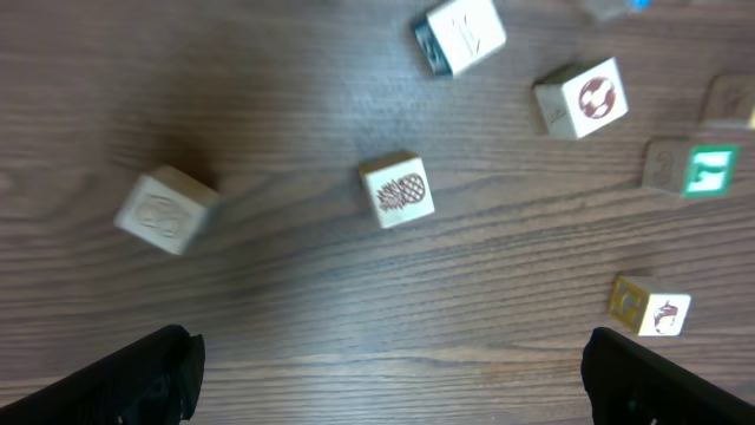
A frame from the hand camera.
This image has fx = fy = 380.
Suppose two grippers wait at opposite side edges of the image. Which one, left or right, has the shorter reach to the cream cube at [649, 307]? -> Right.
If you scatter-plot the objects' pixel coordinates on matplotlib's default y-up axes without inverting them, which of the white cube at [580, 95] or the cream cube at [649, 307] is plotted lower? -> The white cube.
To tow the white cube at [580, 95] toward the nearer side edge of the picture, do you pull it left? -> No.
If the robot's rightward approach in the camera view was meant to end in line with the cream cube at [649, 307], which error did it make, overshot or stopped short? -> Stopped short.
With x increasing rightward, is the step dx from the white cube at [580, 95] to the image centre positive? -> No.
